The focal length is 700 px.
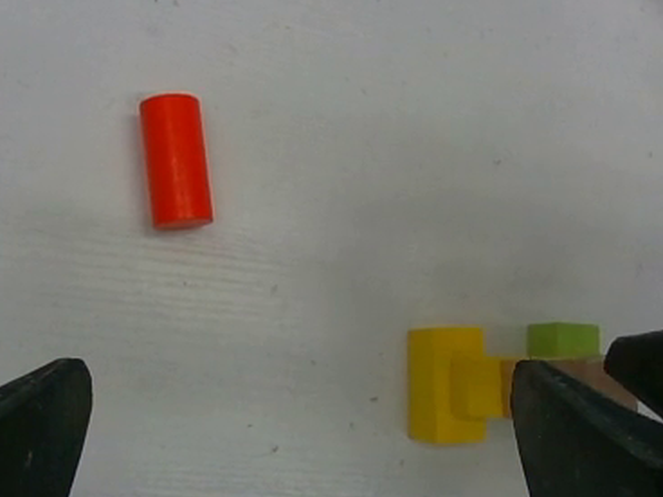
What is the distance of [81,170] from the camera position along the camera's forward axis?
0.916 feet

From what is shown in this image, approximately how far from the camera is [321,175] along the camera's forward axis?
0.32 meters

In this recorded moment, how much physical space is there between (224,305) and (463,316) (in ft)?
0.38

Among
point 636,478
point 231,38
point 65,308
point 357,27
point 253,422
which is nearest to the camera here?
point 636,478

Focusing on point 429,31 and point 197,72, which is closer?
point 197,72

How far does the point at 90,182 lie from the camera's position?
11.02 inches

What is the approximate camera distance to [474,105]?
35.4 cm

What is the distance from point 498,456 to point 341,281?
114 millimetres

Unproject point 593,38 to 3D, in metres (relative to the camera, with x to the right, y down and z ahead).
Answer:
(0.143, -0.114, 0.389)

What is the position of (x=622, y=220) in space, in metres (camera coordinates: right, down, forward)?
(0.157, -0.015, 0.379)

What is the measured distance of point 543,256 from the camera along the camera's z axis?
35.6 centimetres

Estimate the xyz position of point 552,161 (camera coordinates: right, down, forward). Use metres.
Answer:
(0.114, -0.045, 0.367)

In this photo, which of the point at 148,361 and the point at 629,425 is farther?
the point at 148,361

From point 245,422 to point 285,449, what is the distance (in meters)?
0.02

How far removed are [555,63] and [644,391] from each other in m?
0.21

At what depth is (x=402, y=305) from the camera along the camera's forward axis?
323mm

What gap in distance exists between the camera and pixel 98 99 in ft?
0.94

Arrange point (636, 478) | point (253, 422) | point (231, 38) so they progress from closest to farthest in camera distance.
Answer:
point (636, 478) < point (253, 422) < point (231, 38)

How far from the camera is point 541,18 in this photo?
37.8cm

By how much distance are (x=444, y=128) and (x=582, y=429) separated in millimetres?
252

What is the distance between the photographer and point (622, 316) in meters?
0.37

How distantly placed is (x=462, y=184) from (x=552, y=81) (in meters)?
0.08
